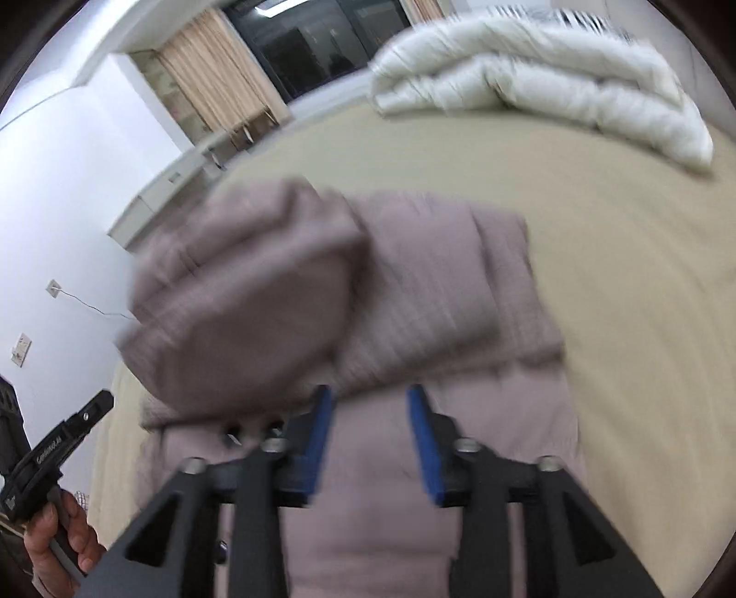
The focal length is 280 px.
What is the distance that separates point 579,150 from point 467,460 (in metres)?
0.52

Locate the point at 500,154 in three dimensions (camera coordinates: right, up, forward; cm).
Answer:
(21.4, 27.2, 37.2)

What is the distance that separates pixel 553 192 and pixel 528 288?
0.21 meters

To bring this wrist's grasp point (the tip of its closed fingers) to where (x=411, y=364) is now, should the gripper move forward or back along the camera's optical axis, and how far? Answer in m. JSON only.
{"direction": "forward", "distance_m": 0.043}

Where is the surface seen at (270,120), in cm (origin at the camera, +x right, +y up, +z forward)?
(-98.7, 196.1, 214.9)

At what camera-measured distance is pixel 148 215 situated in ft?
4.14

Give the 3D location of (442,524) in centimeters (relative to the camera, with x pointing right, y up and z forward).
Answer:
(3.8, -11.0, 11.9)

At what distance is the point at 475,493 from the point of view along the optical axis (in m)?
0.06

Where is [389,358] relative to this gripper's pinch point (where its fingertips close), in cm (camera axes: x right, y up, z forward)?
(1.1, 1.2, 4.2)

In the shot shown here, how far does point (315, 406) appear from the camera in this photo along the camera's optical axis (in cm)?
10.0

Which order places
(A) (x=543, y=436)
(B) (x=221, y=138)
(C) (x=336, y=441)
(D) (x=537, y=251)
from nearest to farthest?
(A) (x=543, y=436)
(C) (x=336, y=441)
(D) (x=537, y=251)
(B) (x=221, y=138)

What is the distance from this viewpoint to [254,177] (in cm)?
85.7

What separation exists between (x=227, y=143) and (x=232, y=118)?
13.61 inches

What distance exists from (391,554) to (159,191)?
204.7 cm

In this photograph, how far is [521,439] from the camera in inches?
5.37

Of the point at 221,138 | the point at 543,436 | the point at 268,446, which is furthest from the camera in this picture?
the point at 221,138

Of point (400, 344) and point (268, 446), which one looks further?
point (400, 344)

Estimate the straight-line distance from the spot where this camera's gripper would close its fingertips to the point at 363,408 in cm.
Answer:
5.5

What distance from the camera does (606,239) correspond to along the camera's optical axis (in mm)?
207

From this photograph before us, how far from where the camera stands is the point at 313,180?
1.890 feet

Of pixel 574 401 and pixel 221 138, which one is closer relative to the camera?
pixel 574 401

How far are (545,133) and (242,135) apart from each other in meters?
2.83

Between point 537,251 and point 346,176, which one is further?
point 346,176

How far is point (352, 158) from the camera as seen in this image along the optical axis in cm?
56.6

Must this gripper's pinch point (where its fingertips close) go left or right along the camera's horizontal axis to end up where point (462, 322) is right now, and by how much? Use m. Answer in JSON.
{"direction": "right", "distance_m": 0.054}

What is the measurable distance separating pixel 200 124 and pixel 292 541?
323.8cm

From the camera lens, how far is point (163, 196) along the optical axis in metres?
1.34
